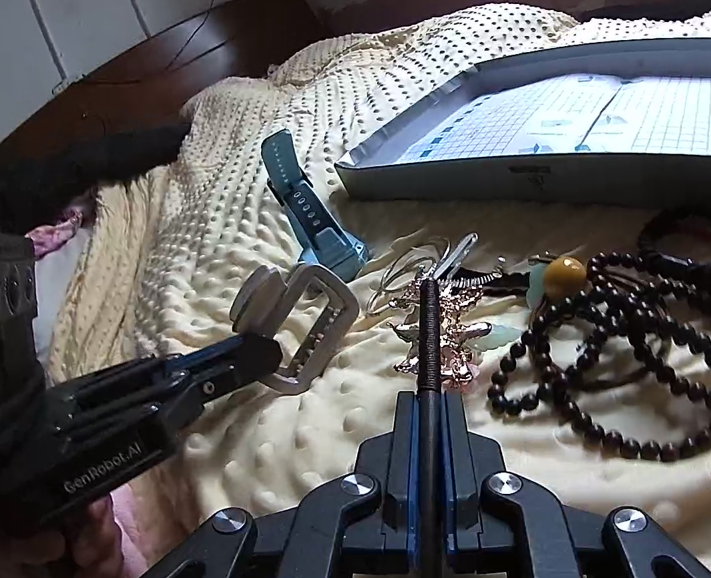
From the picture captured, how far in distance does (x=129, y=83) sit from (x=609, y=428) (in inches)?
57.17

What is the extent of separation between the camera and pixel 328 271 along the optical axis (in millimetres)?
177

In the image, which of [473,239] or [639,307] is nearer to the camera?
[639,307]

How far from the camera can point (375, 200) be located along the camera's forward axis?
0.302 m

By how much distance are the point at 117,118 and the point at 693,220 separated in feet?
4.564

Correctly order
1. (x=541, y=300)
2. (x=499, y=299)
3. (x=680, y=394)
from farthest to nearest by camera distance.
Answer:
(x=499, y=299), (x=541, y=300), (x=680, y=394)

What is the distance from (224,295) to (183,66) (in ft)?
4.249

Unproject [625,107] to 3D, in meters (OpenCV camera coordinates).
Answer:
(0.196, -0.140, 0.236)

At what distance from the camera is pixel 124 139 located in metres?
0.765

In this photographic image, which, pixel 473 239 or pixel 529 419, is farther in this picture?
pixel 473 239

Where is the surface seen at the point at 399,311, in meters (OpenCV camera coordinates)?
(0.021, 0.011, 0.193)

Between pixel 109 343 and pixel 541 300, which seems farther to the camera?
pixel 109 343

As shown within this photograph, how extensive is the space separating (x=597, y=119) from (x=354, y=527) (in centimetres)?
29.8

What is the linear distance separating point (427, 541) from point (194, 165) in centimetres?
74.0

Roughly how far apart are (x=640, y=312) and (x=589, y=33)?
0.538 m

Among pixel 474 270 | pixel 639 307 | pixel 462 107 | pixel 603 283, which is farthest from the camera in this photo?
pixel 462 107

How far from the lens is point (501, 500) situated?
0.228ft

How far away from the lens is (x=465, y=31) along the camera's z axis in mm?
536

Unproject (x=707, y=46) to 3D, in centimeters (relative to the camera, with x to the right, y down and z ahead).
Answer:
(29.0, -21.9, 20.7)

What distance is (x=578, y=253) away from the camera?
15.8 cm

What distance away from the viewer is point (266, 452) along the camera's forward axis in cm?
14.8

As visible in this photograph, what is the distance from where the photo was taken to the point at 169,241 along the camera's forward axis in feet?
1.431

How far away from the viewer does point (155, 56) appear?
110.4 centimetres
